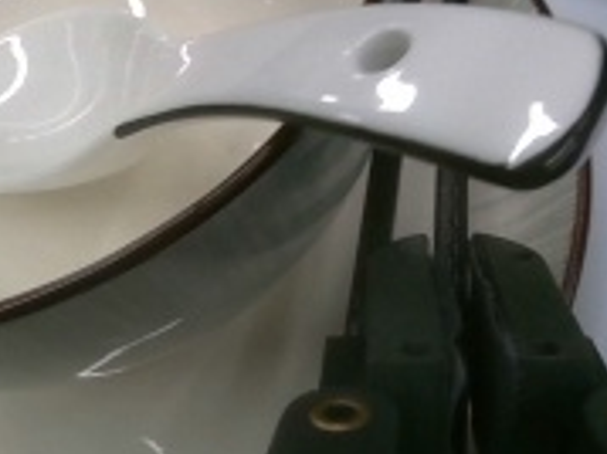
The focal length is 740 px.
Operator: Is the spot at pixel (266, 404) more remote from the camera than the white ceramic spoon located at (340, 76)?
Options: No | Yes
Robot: Yes
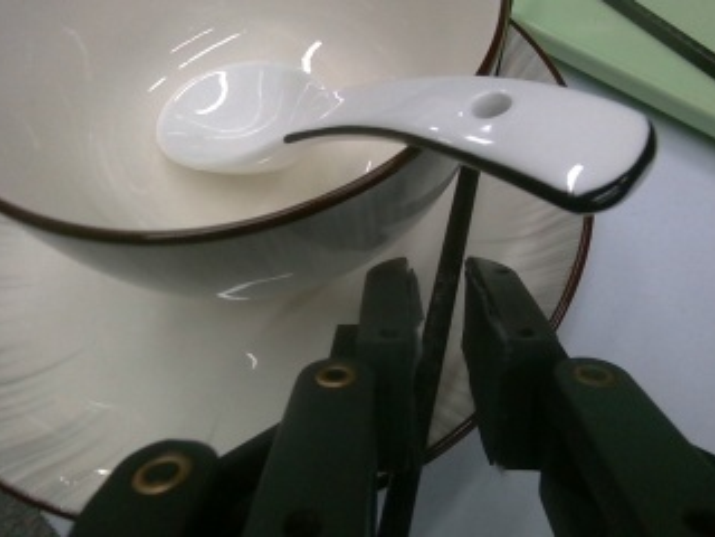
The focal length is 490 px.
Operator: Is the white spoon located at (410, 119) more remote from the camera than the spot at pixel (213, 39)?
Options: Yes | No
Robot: No
